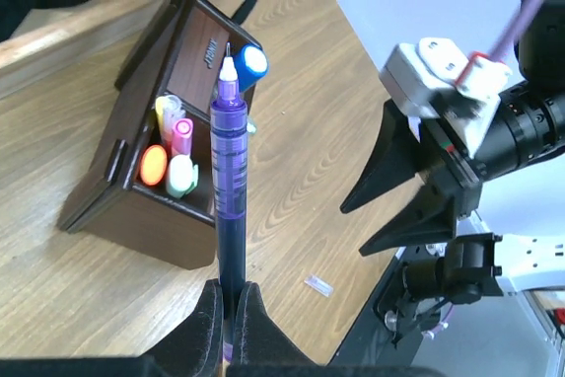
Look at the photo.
Operator: I need to know which of the pale green marker at (181, 178) and the thin purple pen is farther from the camera.
Robot: the pale green marker
Operator: What's your best estimate of how long the orange marker at (153, 164) is? A rough figure will do. Spell it out.
Robot: three centimetres
Operator: distance the thin purple pen at (228, 178) and the yellow marker at (162, 106)
A rough figure will do. Spell it out.
Robot: sixteen centimetres
Operator: Which is further off, the dark brown wooden organizer or the pink marker at (182, 133)?
Robot: the dark brown wooden organizer
Operator: How far from the camera would you say the yellow marker at (162, 106) is? A rough figure will do. Spell it out.
Robot: twenty-four centimetres
Operator: Is the orange marker at (153, 164)'s width under 0.75 centimetres?
Robot: nope
Operator: Please compute the straight-line distance between the small blue bottle at (249, 67) and the dark brown wooden organizer at (142, 222). A rough figure will do. Spell it out.
Robot: fifteen centimetres
